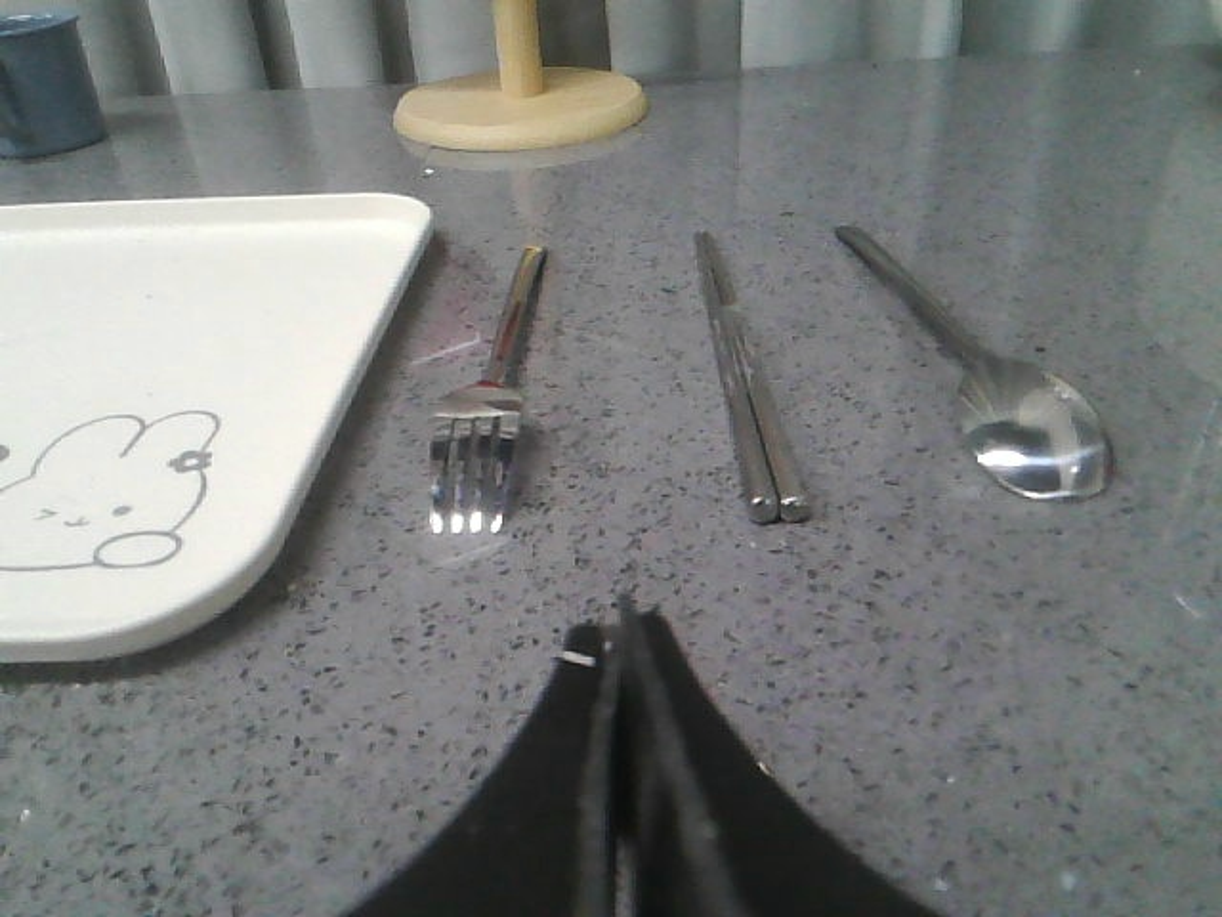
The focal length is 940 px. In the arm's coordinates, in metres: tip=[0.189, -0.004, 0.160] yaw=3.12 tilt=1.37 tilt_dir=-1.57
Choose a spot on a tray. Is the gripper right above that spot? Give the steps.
Tray: at (188, 342)
Spot straight below the gripper: below the image
Error right in the image: about -0.152 m
Error up in the image: about 0.209 m
Image right, in the arm's axes = (cos(yaw), sin(yaw)) = (cos(3.12), sin(3.12)) = (-1.000, 0.022)
Image up, in the arm's axes = (-sin(yaw), cos(yaw)) = (-0.022, -1.000)
Move = error right * image right + error up * image up = -0.152 * (-1.000, 0.022) + 0.209 * (-0.022, -1.000) = (0.147, -0.212) m
Goal = tip + move = (0.189, -0.004) + (0.147, -0.212) = (0.336, -0.216) m
Distance to move = sqrt(0.147^2 + (-0.212)^2) = 0.258 m
Lined up (within 0.02 m)? 0.258 >= 0.02, so no
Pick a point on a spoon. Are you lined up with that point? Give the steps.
Spoon: at (1028, 425)
Spot straight below the gripper: below the image
Error right in the image: about 0.106 m
Error up in the image: about 0.138 m
Image right, in the arm's axes = (cos(yaw), sin(yaw)) = (cos(3.12), sin(3.12)) = (-1.000, 0.022)
Image up, in the arm's axes = (-sin(yaw), cos(yaw)) = (-0.022, -1.000)
Move = error right * image right + error up * image up = 0.106 * (-1.000, 0.022) + 0.138 * (-0.022, -1.000) = (-0.109, -0.136) m
Goal = tip + move = (0.189, -0.004) + (-0.109, -0.136) = (0.080, -0.140) m
Distance to move = sqrt((-0.109)^2 + (-0.136)^2) = 0.174 m
Lined up (within 0.02 m)? 0.174 >= 0.02, so no
